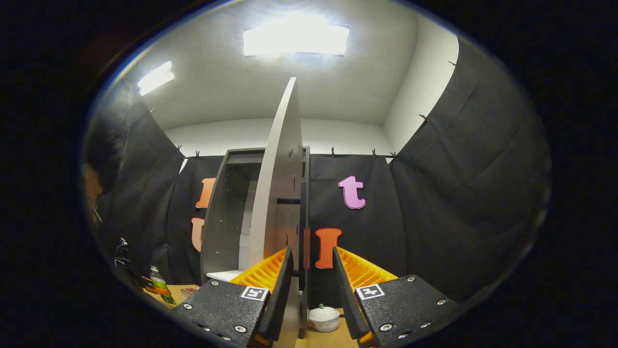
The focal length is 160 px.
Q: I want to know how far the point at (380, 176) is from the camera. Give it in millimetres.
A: 1155 millimetres.
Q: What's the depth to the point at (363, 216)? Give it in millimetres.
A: 961 millimetres.
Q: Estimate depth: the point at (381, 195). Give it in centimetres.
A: 104.5 centimetres.
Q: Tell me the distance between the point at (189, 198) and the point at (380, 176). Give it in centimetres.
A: 140.9 centimetres.
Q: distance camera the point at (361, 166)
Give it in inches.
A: 48.6 inches.
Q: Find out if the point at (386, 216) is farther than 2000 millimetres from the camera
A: Nope.
